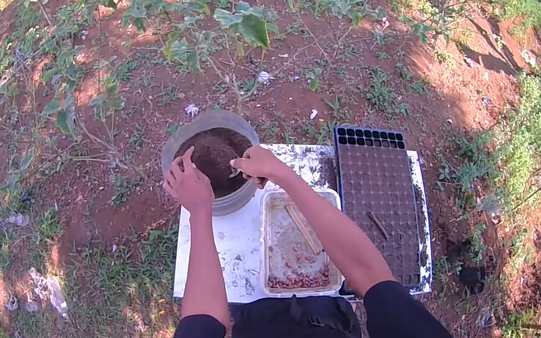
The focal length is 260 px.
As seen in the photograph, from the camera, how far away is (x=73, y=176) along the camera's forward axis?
164.4cm

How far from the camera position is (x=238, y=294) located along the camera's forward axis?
67.6 cm

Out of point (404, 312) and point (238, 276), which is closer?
point (404, 312)

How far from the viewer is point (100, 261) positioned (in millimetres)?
1341

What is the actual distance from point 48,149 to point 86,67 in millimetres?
893

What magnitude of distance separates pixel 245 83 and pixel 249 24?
1.482 m

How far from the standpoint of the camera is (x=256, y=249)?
73.0cm

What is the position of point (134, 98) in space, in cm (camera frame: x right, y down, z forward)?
(-106.0, -57.9, 183.5)

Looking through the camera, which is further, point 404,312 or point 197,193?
point 197,193

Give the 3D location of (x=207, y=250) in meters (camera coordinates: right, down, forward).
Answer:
(-0.113, 0.149, 0.455)

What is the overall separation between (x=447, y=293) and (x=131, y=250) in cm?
204.6

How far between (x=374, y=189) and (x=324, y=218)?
16.56 inches

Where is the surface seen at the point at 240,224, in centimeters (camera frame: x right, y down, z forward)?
(-8.8, 16.4, 76.1)

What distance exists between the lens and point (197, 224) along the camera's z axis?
0.502 m

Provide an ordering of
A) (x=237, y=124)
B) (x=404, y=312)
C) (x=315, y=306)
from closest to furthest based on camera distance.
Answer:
(x=404, y=312), (x=315, y=306), (x=237, y=124)

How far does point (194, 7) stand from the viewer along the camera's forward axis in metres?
0.638

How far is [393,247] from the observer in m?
0.698

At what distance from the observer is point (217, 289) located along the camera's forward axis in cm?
39.0

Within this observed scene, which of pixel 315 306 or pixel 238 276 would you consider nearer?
pixel 315 306

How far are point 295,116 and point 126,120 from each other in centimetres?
126.2

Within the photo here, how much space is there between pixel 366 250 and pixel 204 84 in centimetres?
182.7

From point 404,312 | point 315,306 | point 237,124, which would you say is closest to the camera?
point 404,312

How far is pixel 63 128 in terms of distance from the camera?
0.486 meters
